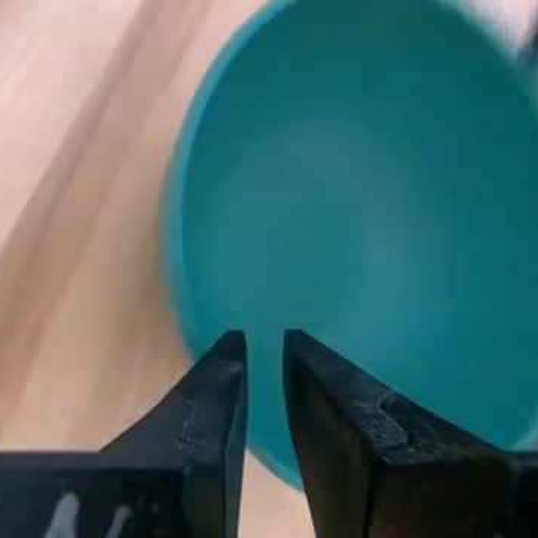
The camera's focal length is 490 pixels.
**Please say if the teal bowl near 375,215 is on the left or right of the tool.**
Right

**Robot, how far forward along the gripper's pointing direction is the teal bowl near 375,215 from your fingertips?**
~0.087 m

